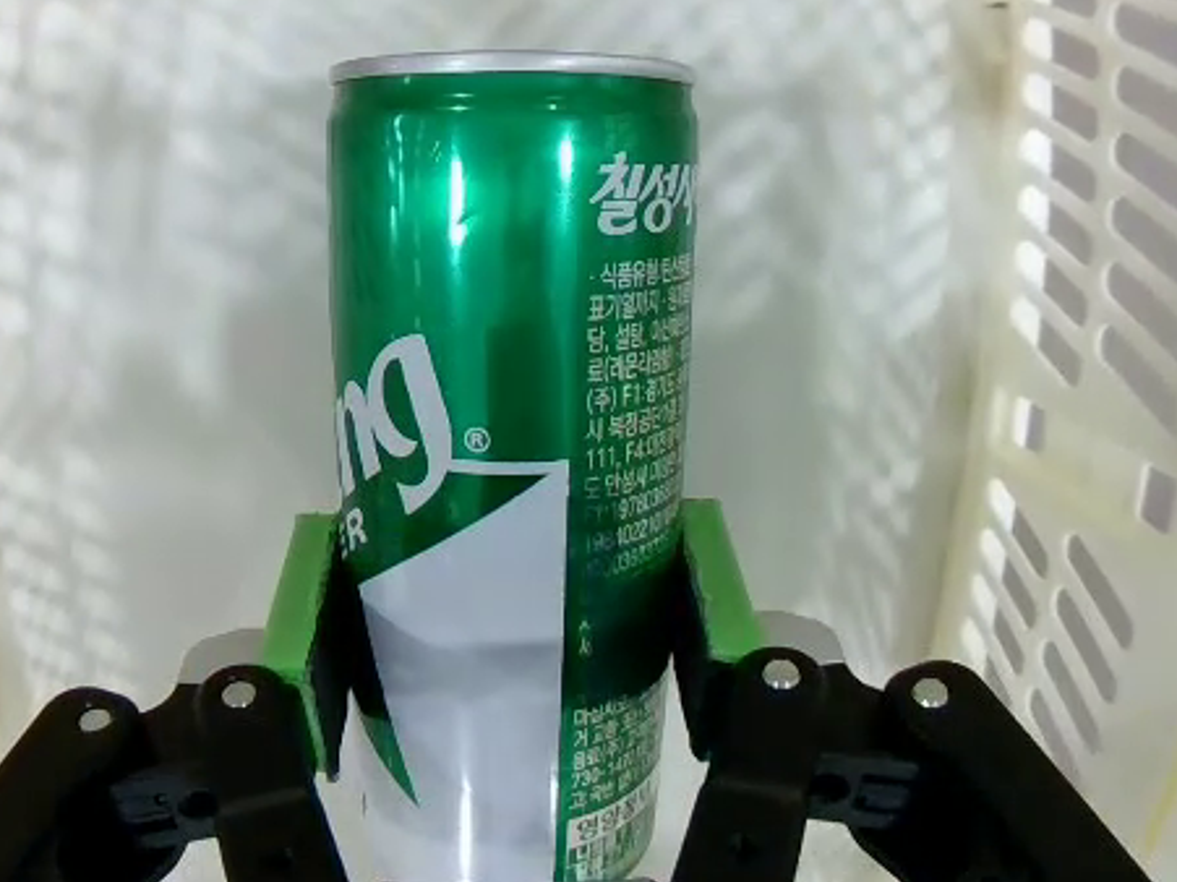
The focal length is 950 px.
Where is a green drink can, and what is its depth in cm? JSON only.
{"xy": [510, 189], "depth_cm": 10.9}
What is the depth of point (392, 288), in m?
0.11
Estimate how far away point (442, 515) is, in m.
0.12
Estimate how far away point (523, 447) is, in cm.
11.4
